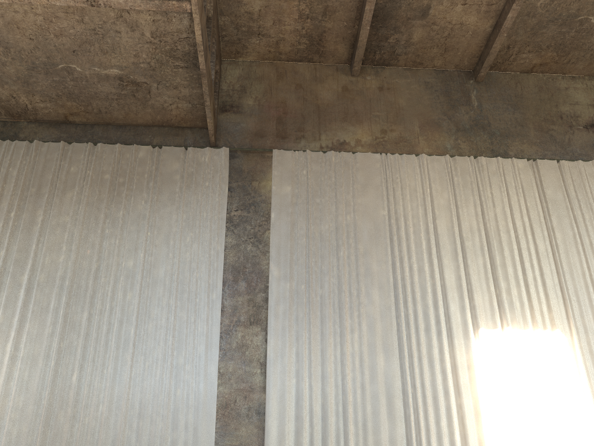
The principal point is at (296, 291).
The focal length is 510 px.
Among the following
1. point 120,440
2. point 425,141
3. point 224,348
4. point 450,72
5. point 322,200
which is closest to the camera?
point 120,440

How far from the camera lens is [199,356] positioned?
9526mm

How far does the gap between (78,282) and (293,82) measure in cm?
704

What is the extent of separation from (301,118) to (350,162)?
1770mm

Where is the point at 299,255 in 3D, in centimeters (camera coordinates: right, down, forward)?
(4, -76, 1051)

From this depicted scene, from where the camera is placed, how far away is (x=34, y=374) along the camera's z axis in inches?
363

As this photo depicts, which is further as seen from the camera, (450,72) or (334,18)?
(450,72)

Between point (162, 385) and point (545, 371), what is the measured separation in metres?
7.28

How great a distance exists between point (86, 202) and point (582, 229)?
10.7m

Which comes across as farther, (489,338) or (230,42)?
(230,42)

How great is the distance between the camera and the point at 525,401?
9656 mm

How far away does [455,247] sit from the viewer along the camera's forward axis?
10831 millimetres

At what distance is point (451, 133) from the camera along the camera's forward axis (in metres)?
12.3

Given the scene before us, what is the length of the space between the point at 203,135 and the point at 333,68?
3.83m

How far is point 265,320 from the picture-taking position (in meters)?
10.1

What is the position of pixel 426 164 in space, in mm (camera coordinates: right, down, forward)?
(2953, -2925, 11665)

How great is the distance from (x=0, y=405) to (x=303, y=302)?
18.8 ft

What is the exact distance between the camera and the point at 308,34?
478 inches

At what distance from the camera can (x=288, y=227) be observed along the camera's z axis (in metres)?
10.7

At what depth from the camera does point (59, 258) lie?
10159 millimetres

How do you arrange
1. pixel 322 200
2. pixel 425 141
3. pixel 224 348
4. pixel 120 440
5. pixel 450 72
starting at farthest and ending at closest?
pixel 450 72 → pixel 425 141 → pixel 322 200 → pixel 224 348 → pixel 120 440

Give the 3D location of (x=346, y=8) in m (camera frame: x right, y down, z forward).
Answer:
(1.12, -6.40, 11.51)
